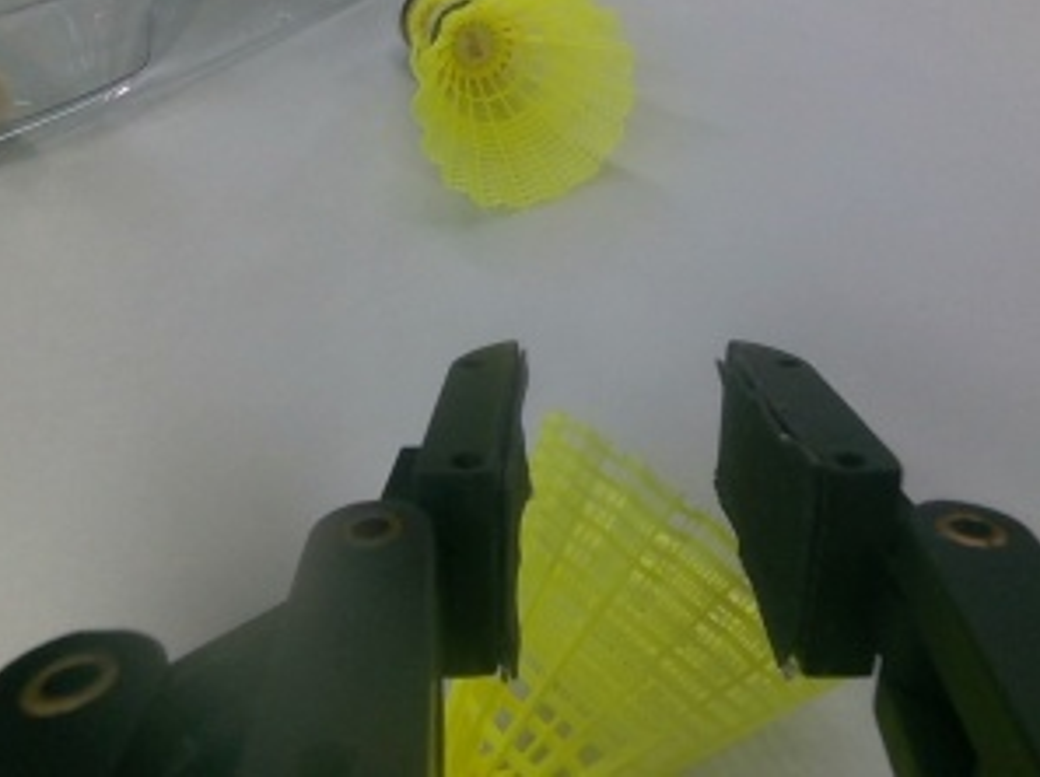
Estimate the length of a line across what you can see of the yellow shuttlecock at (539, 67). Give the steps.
True size ≈ 6.3 cm
Edges: (421, 81), (630, 57)
Size in the image = sqrt((630 - 421)^2 + (81 - 57)^2) = 210 px
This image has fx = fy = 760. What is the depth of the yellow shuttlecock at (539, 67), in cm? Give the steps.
Distance = focal length * true size / size in the image = 760 * 6.3 / 210 = 22.8 cm
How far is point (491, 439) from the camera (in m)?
0.080
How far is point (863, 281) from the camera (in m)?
0.205
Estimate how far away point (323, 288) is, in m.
0.218
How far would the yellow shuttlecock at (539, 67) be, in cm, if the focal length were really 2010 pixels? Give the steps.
Distance = focal length * true size / size in the image = 2010 * 6.3 / 210 = 60.3 cm
